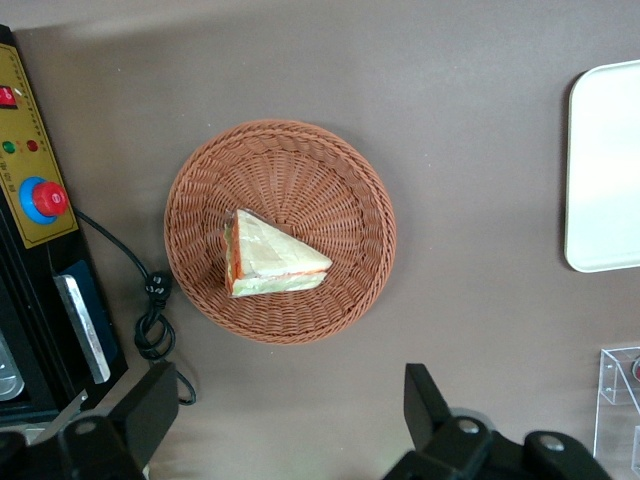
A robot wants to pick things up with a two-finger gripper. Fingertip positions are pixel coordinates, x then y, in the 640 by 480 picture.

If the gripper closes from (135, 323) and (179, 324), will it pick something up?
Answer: Yes

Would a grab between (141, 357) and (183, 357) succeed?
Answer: No

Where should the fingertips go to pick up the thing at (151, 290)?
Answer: [[136, 310], [174, 312]]

